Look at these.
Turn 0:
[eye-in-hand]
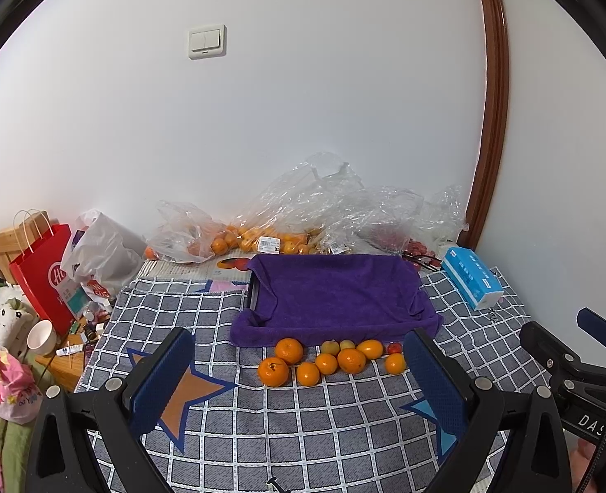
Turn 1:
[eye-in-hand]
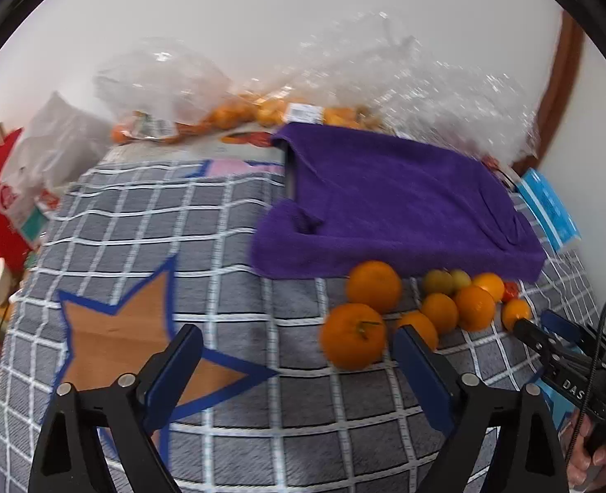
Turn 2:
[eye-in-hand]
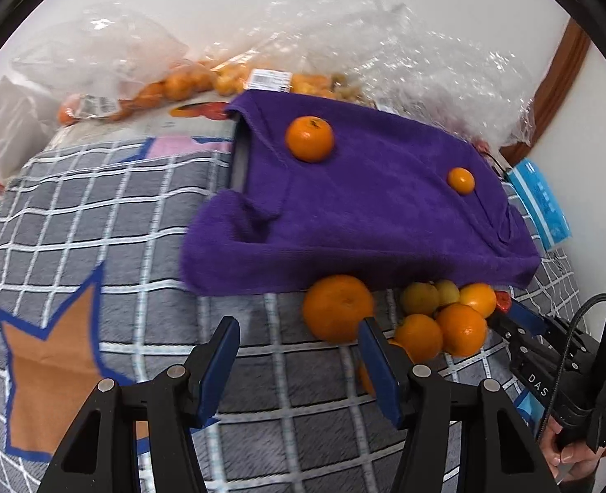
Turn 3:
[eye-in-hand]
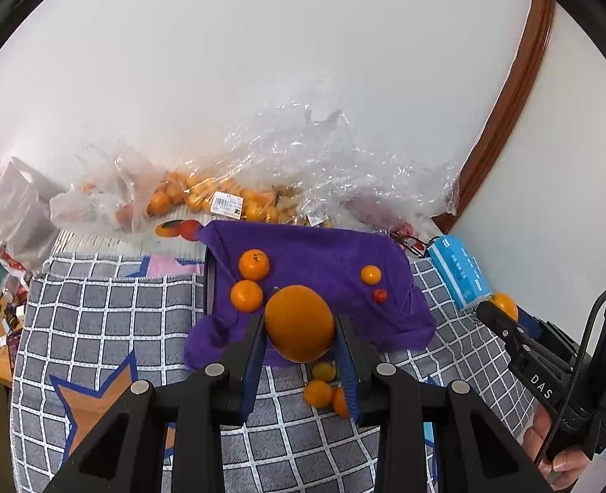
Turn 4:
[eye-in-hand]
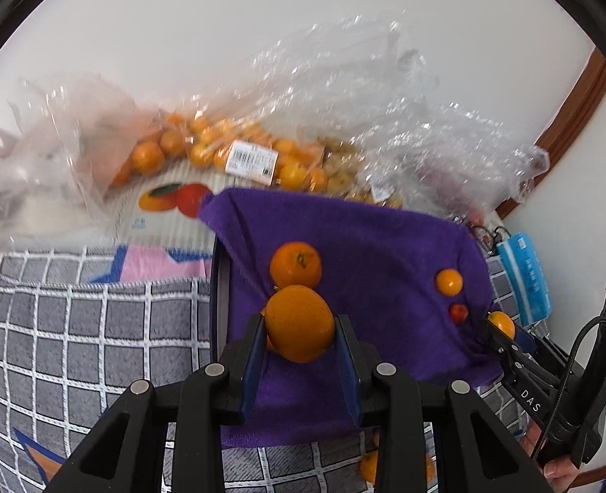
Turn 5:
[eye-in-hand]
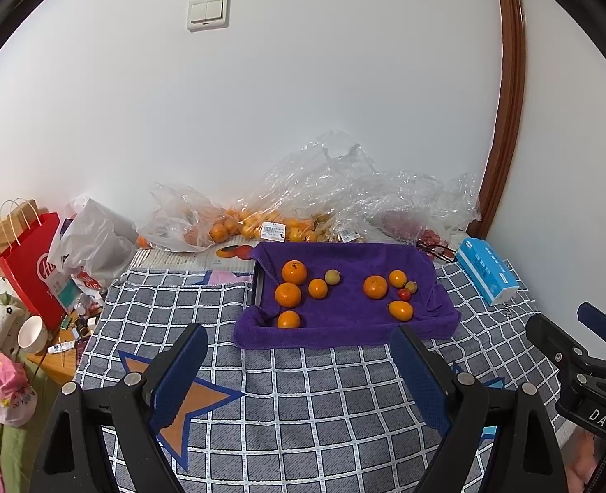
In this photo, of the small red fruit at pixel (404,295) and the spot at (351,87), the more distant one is the spot at (351,87).
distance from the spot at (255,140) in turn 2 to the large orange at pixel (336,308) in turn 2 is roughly 0.159 metres
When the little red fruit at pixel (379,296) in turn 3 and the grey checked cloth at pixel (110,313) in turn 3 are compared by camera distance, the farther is the little red fruit.
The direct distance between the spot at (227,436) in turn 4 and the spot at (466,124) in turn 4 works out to 0.354 metres.
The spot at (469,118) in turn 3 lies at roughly 0.498 metres from the camera.
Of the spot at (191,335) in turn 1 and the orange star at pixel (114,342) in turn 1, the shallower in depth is the spot at (191,335) in turn 1.
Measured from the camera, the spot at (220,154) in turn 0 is 0.565 metres away.
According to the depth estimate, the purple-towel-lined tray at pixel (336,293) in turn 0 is 0.485 metres from the camera.
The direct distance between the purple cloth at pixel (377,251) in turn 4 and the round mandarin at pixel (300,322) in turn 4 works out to 0.188 metres.
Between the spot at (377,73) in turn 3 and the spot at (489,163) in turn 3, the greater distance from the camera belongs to the spot at (489,163) in turn 3.
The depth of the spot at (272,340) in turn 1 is 0.155 metres.
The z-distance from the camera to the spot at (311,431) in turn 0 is 0.252 metres.
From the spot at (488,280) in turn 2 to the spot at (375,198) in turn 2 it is 0.133 metres.
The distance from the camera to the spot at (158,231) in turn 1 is 0.208 metres.
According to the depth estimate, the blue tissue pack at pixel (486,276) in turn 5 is 0.415 metres from the camera.
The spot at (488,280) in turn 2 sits 0.188 metres from the camera.
